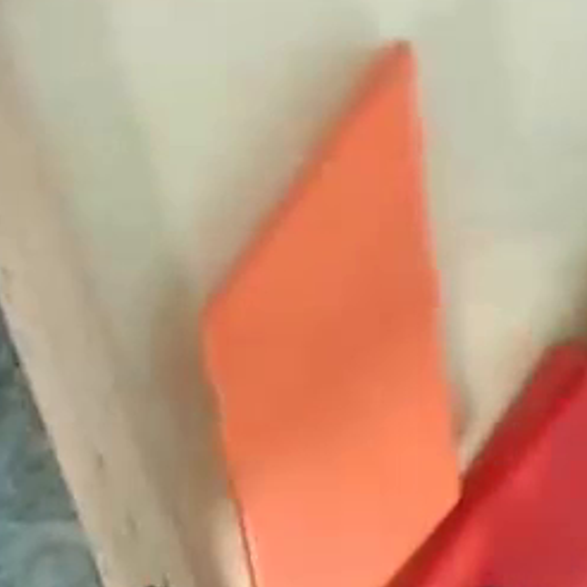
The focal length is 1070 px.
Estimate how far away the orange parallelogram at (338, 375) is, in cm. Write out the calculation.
True size: about 2.6 cm
Opposite edges: (213, 389), (445, 364)
Apparent size = sqrt((445 - 213)^2 + (389 - 364)^2) = 233 px
Distance = focal length * true size / apparent size = 1070 * 2.6 / 233 = 11.9 cm
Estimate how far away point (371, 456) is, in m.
0.121
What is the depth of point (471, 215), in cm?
11.9
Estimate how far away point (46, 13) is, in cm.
10.9
